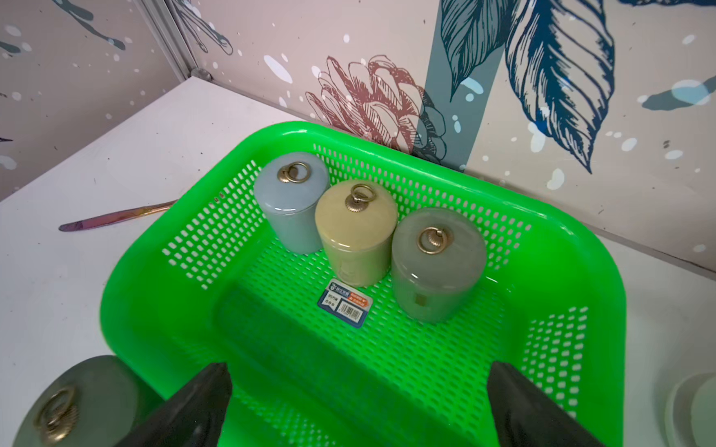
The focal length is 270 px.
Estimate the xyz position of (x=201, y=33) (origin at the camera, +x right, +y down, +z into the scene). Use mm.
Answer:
(-320, -361, 551)

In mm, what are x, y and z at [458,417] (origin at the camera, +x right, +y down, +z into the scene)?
(89, 160, 247)

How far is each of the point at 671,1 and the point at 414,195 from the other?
25.7cm

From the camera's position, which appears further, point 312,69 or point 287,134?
point 312,69

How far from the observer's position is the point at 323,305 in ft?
1.000

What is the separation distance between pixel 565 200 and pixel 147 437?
46.4cm

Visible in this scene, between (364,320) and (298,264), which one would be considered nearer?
(364,320)

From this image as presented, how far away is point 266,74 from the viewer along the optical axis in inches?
20.74

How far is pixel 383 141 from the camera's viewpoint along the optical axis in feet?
1.564

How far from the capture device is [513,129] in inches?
14.23

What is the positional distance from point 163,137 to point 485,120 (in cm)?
53.3

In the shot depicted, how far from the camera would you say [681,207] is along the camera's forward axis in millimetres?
319

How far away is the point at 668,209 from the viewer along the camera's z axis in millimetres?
326

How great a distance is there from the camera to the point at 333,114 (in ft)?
1.645

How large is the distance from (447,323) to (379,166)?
172mm

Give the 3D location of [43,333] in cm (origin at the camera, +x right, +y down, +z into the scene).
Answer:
(-35.6, 11.6, 30.9)

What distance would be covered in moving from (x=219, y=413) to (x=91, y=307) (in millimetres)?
354

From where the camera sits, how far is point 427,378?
264 millimetres

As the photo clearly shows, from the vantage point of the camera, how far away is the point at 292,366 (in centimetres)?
27.4

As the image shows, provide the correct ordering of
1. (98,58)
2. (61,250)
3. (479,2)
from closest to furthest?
1. (479,2)
2. (61,250)
3. (98,58)

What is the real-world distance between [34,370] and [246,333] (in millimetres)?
226

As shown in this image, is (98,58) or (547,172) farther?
(98,58)

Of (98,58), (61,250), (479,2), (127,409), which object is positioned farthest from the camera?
(98,58)
